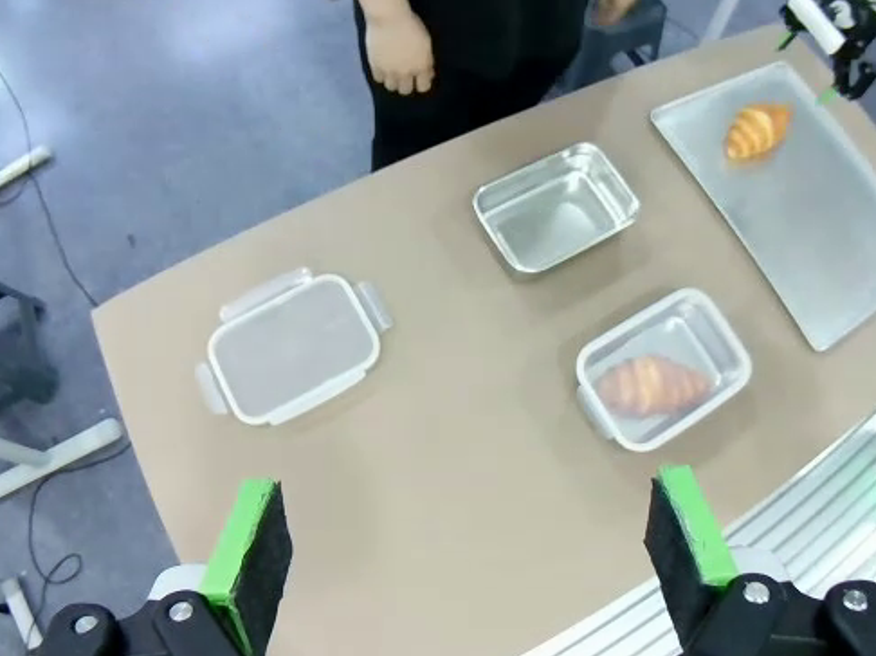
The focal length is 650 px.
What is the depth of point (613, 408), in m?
0.740
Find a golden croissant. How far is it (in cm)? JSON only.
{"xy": [642, 388], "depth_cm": 72.0}
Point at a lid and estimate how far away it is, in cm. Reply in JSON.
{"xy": [294, 343], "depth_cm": 74.2}
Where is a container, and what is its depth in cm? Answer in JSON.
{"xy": [682, 327], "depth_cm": 77.3}
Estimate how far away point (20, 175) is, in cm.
180.6
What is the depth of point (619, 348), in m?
0.761
